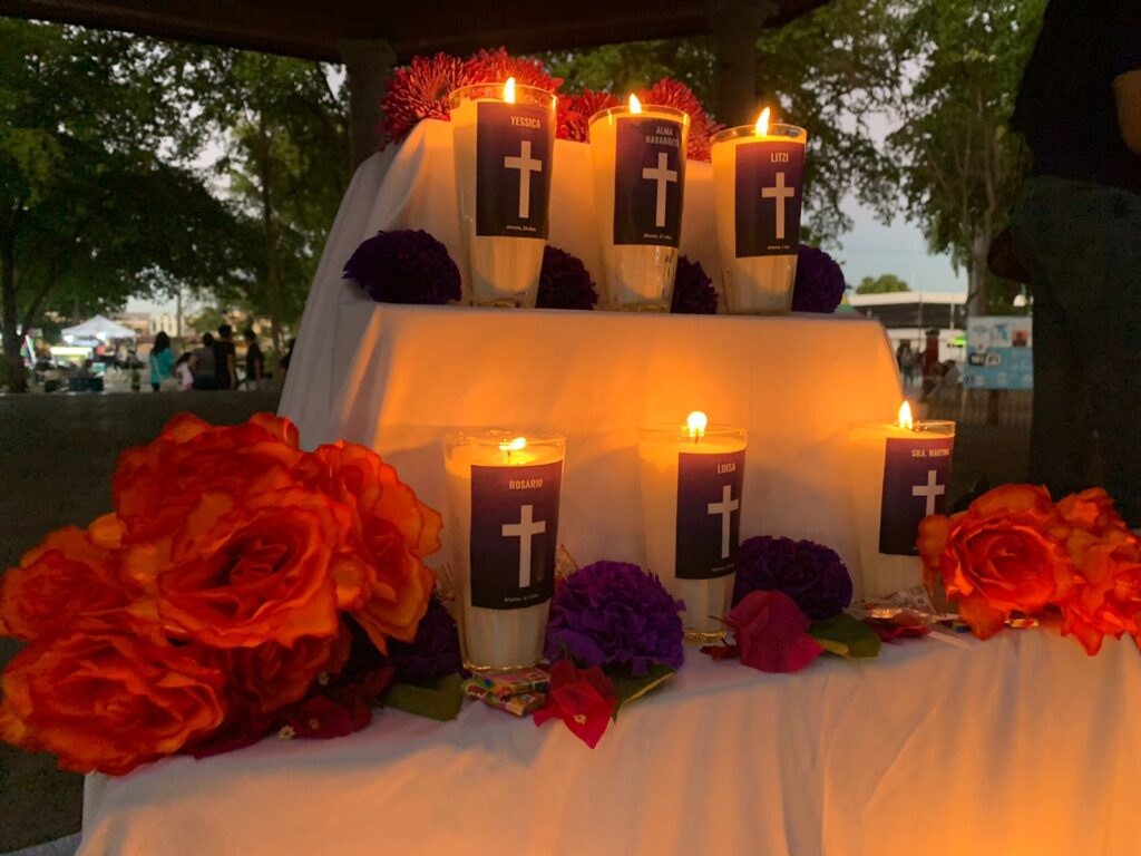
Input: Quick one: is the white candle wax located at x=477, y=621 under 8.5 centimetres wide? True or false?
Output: True.
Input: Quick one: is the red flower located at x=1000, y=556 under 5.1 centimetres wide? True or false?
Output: False.
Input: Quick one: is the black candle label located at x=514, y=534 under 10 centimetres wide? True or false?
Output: True.
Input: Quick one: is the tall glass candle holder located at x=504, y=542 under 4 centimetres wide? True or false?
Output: False.
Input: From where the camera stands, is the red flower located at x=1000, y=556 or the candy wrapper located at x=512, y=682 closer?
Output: The candy wrapper.
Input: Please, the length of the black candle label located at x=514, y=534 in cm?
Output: 8.2 centimetres.
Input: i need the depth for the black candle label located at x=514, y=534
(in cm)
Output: 64.2 centimetres.
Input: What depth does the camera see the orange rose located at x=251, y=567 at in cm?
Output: 54.6 centimetres.
